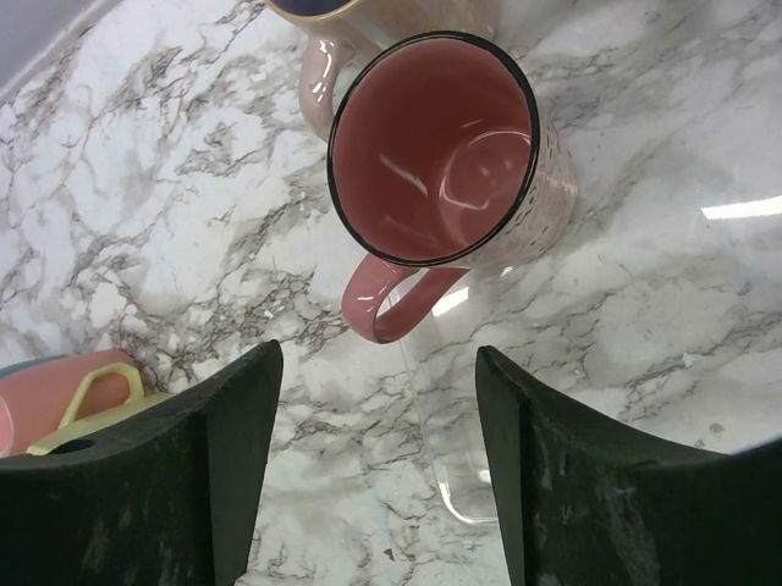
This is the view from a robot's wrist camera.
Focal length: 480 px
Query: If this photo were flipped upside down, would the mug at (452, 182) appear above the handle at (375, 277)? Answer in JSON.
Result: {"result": "no"}
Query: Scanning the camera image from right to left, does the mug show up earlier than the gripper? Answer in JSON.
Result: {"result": "yes"}
